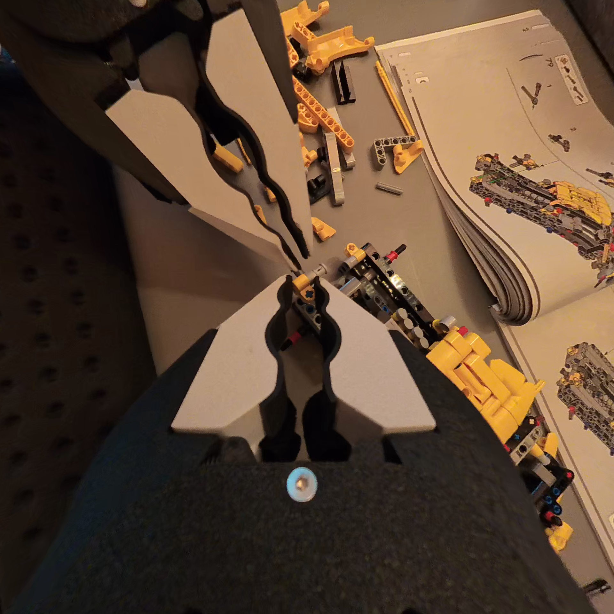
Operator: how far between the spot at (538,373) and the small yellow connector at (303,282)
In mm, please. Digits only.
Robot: 216
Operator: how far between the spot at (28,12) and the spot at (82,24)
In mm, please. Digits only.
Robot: 13
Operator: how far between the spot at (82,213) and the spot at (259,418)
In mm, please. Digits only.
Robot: 194
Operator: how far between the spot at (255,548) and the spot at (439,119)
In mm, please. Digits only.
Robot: 311
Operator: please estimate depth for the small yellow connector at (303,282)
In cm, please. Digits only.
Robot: 14.3
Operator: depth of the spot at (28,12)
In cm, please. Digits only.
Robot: 7.7
